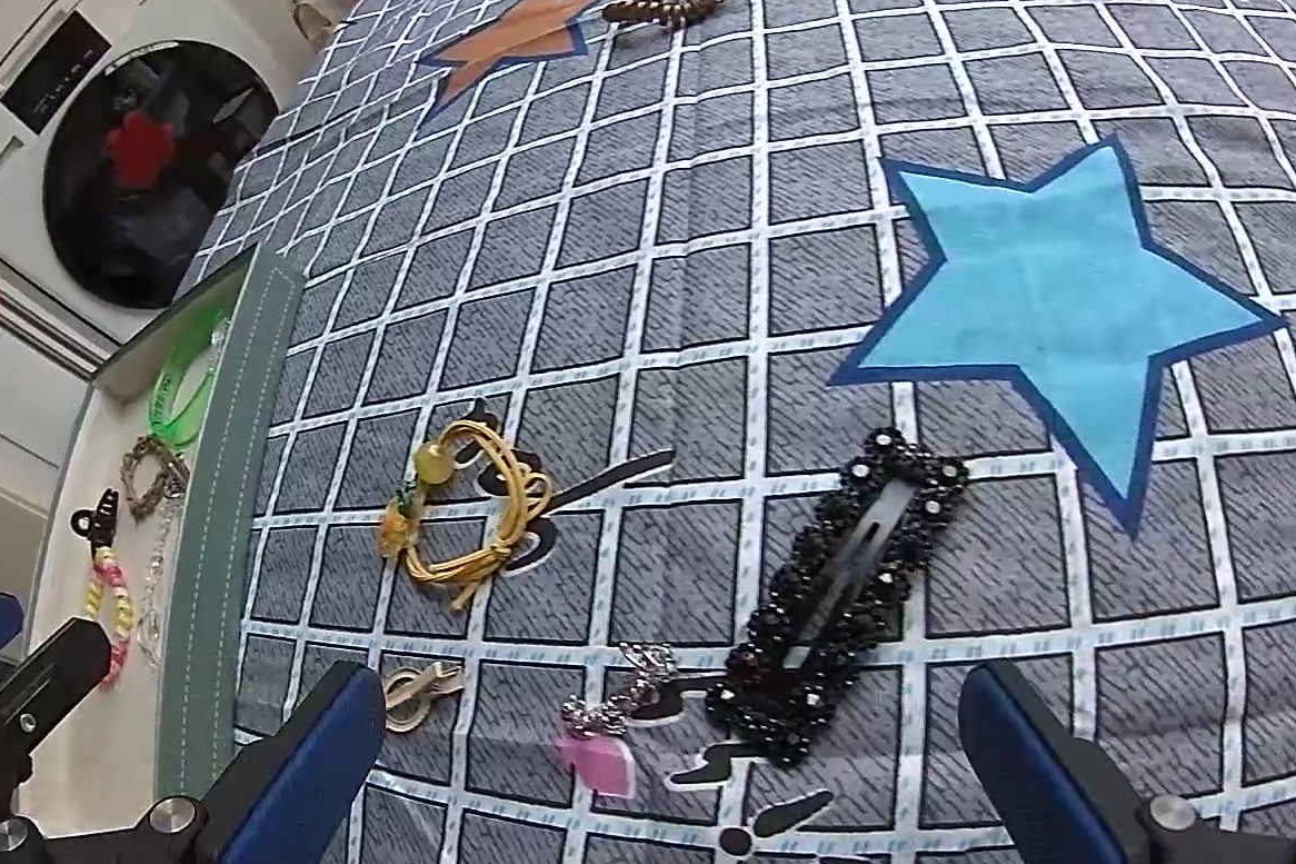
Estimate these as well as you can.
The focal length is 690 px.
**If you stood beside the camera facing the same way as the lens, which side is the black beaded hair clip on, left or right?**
Right.

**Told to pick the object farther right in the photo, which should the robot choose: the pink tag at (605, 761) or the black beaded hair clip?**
The black beaded hair clip.

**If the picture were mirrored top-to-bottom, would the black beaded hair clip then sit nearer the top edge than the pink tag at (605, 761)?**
No.

